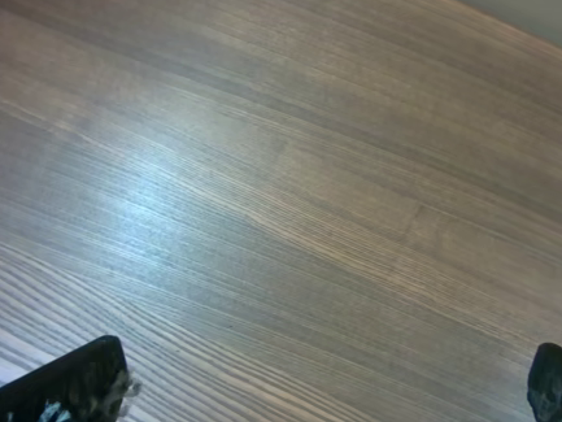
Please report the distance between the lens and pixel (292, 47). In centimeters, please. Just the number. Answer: 50.8
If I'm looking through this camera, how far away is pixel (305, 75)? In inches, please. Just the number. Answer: 19.6
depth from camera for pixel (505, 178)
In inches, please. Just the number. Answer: 18.3
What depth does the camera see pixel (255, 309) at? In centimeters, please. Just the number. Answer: 42.9
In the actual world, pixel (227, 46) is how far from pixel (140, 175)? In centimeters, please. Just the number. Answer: 18.4
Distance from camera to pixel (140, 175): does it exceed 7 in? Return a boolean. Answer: True
